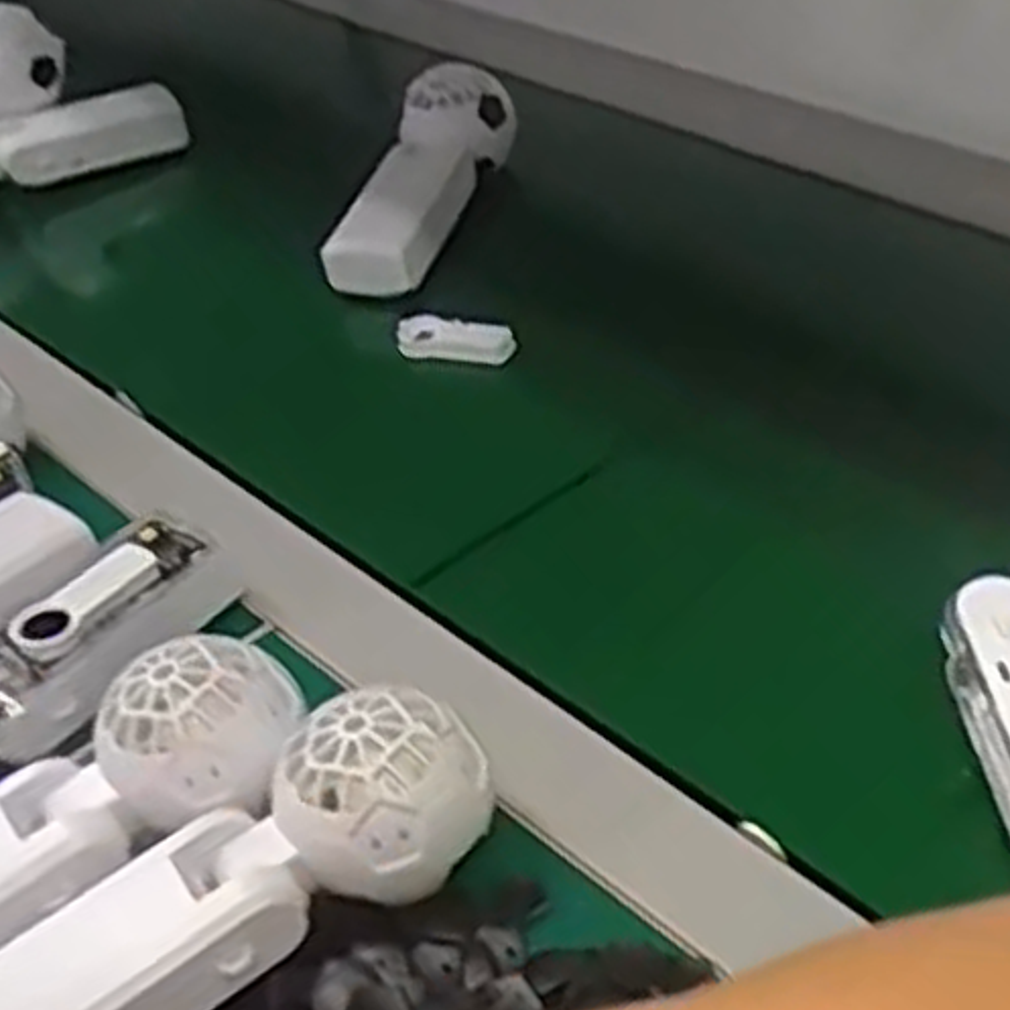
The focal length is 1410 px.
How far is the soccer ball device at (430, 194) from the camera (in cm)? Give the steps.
Edge pixels: (487, 69), (363, 297)
Actual span ≈ 13.6 cm
Span in the image = √((487 − 363)² + (297 − 69)²) = 260 px
Distance from the camera = focal length × actual span / span in the image = 1410 × 13.6 / 260 = 73.8 cm
